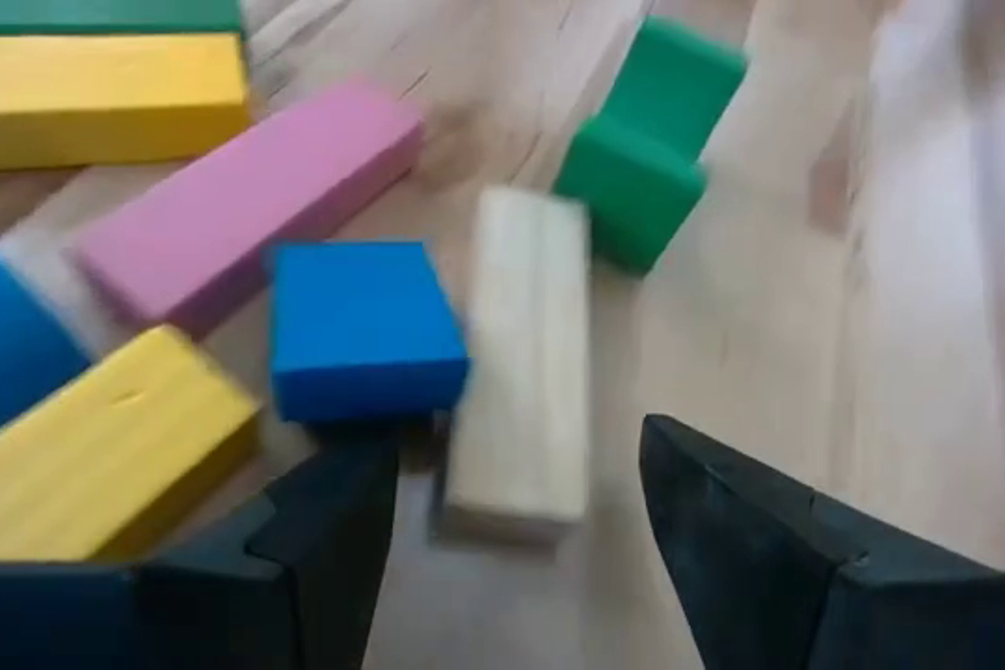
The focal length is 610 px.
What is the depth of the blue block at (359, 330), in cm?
9.6
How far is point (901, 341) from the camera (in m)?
0.158
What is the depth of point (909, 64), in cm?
24.0
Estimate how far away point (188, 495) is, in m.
0.097
